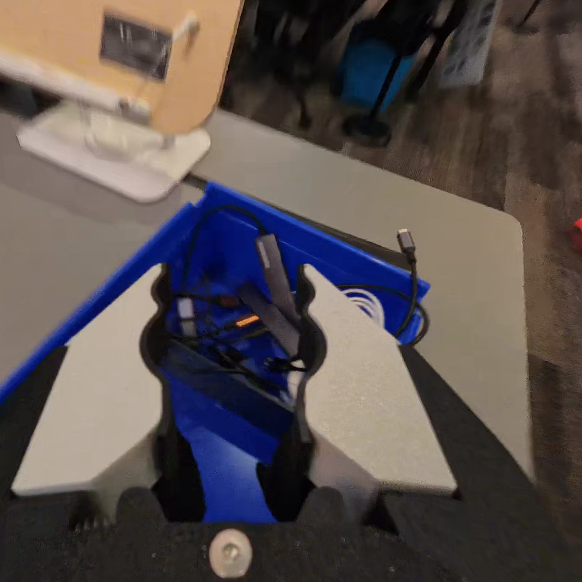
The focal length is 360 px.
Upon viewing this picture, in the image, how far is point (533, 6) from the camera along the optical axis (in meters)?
3.15

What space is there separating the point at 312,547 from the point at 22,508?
0.151 ft

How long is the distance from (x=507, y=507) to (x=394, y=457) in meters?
0.02

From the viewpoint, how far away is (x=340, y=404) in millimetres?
78

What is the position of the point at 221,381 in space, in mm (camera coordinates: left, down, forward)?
(56, 70, 271)

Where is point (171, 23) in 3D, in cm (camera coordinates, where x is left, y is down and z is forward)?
(10.7, -23.1, 31.0)

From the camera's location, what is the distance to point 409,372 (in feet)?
0.29

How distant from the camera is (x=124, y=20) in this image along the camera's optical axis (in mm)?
312

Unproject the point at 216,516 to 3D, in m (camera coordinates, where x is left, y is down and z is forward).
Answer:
(0.059, 0.173, 0.265)

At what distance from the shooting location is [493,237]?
0.54m

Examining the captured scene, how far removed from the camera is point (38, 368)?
0.250 feet

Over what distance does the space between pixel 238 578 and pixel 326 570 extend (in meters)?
0.01

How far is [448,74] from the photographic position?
204.7cm

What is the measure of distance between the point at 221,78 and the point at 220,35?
0.103ft

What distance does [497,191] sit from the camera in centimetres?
182.2

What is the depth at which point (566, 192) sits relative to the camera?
1.92 meters
